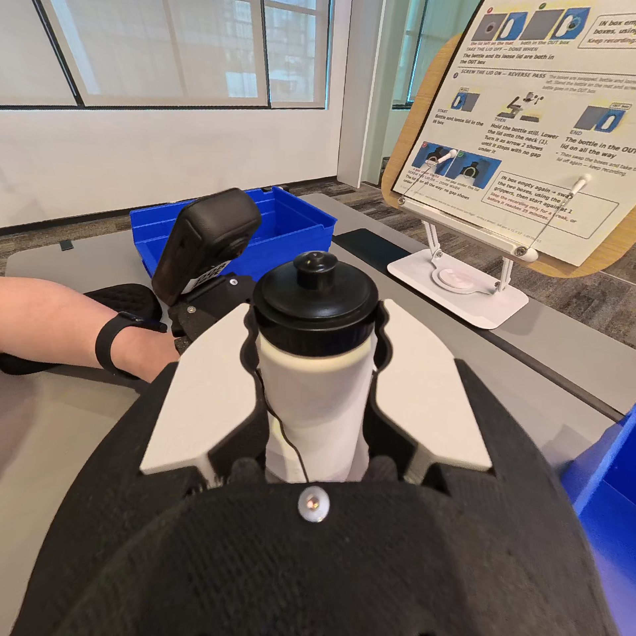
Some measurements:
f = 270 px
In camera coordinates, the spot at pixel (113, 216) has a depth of 2375 mm.
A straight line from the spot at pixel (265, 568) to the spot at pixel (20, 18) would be 3025 mm long.
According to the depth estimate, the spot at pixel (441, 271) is 521 mm from the camera.
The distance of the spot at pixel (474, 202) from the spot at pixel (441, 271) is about 167 mm.
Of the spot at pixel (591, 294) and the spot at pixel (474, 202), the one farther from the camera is the spot at pixel (591, 294).
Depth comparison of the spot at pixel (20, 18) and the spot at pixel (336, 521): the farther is the spot at pixel (20, 18).
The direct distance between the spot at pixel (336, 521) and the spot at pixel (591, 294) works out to 2567 mm.
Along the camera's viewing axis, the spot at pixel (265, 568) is 43 mm out.
